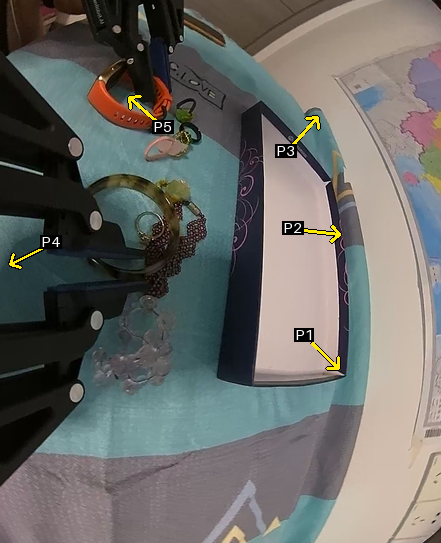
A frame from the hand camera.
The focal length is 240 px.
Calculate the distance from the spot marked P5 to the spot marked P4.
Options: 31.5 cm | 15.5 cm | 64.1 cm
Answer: 15.5 cm
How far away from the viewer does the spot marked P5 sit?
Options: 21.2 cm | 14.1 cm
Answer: 14.1 cm
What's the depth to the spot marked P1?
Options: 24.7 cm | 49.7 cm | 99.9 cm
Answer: 24.7 cm
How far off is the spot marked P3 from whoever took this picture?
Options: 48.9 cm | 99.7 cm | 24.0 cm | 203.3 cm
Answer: 48.9 cm
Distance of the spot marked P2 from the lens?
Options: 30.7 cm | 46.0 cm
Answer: 30.7 cm
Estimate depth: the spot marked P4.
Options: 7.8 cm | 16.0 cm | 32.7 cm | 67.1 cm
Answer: 7.8 cm
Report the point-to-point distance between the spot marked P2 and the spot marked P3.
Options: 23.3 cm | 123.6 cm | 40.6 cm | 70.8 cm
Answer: 40.6 cm
